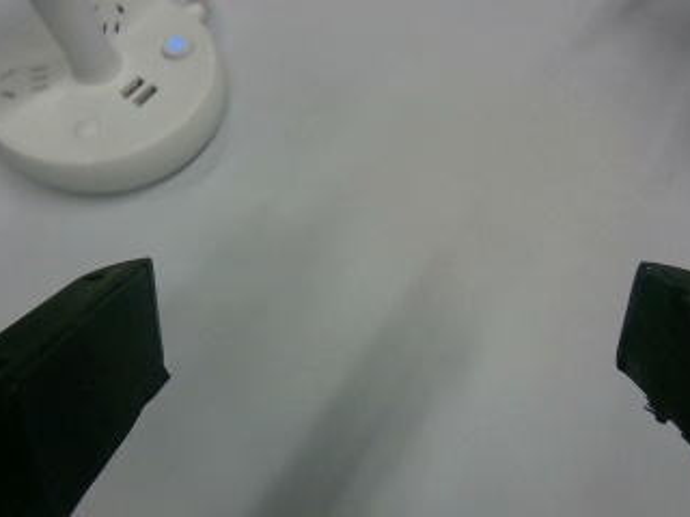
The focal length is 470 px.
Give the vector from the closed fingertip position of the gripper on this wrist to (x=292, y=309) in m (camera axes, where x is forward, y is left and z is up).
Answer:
(0.100, 0.034, -0.015)

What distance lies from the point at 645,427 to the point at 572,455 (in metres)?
0.036

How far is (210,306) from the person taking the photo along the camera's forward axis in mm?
212

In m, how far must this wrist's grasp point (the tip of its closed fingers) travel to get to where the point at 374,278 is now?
0.108

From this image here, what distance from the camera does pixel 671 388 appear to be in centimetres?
7.5

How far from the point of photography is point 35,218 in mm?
228

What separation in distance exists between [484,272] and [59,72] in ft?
0.749

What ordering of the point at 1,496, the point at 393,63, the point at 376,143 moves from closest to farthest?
the point at 1,496, the point at 376,143, the point at 393,63

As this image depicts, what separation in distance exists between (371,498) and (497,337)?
0.287 feet

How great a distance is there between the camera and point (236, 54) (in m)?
0.279

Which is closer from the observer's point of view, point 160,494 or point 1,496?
point 1,496

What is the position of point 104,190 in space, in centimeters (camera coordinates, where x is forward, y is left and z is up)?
(22.5, 11.6, 3.3)

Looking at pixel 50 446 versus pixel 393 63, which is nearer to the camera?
pixel 50 446

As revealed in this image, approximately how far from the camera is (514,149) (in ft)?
0.840

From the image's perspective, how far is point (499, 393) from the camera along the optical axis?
0.659 feet

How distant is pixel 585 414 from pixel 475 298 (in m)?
0.067

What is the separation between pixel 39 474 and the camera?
6.1 centimetres

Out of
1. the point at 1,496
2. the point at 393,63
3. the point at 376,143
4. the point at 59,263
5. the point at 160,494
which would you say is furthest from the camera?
the point at 393,63

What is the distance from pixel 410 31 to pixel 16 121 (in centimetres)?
22.3

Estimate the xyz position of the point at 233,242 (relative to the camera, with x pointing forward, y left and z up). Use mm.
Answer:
(227, 54, 8)

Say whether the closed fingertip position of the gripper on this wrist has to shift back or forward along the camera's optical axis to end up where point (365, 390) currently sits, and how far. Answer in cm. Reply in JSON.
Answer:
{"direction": "forward", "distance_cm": 8.6}

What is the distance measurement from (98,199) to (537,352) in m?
0.223

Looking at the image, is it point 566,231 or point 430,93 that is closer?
point 566,231

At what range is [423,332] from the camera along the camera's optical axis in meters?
0.211

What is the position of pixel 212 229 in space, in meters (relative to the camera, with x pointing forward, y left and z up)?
(0.229, 0.065, 0.014)

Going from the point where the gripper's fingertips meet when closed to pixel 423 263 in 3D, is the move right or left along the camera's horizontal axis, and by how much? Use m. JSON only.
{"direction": "right", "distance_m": 0.028}

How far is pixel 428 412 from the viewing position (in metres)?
0.197
